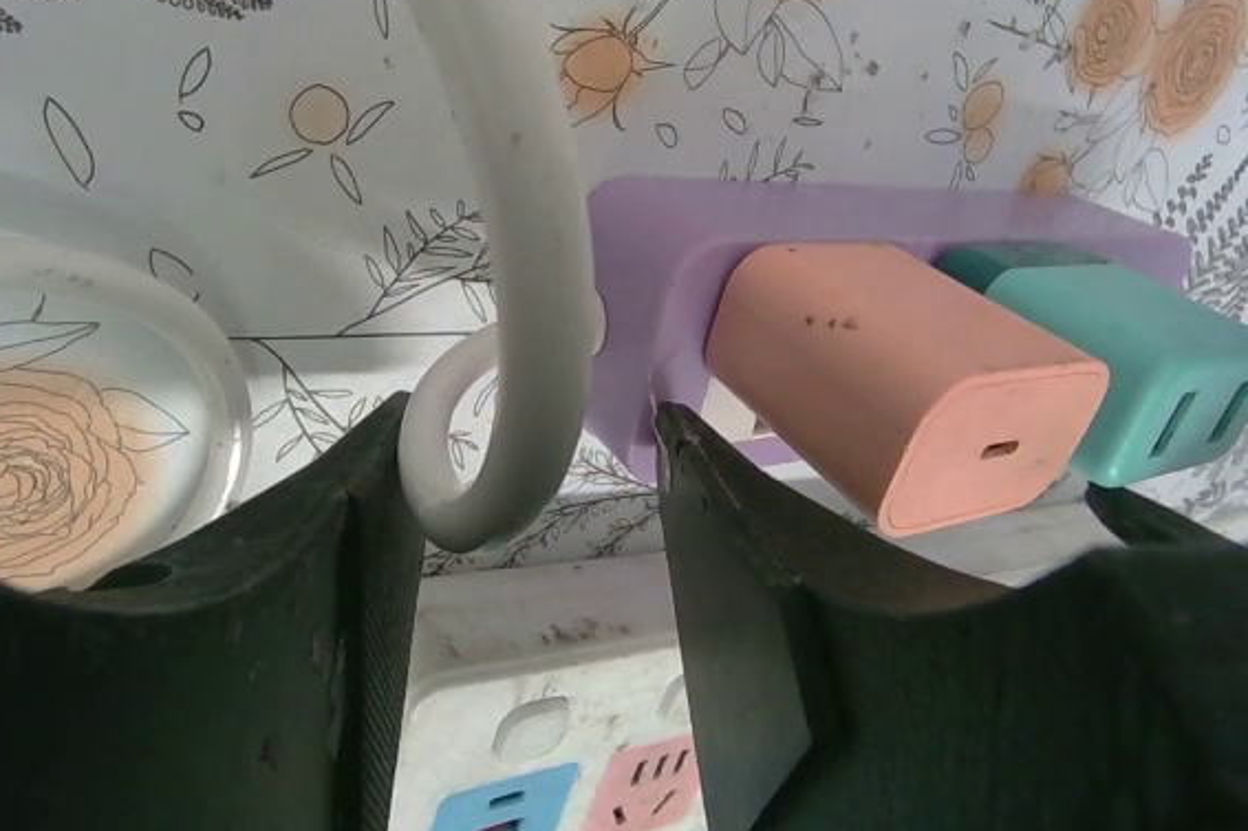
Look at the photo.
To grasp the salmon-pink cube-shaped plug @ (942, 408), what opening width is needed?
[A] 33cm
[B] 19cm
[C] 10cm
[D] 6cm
D
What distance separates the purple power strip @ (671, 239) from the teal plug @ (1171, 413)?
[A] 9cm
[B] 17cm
A
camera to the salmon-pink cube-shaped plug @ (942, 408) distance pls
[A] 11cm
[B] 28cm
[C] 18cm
A
